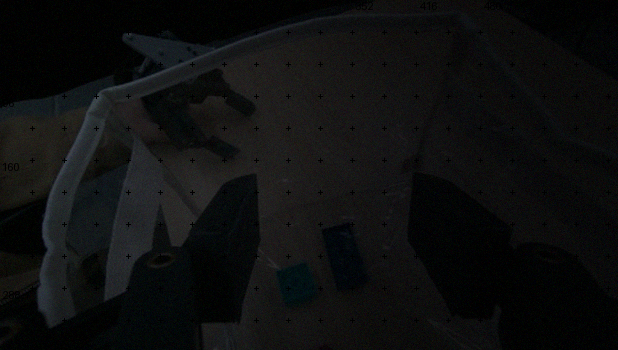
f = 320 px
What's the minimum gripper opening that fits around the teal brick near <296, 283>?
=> ~34 mm
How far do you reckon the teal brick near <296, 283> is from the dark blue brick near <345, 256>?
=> ~55 mm
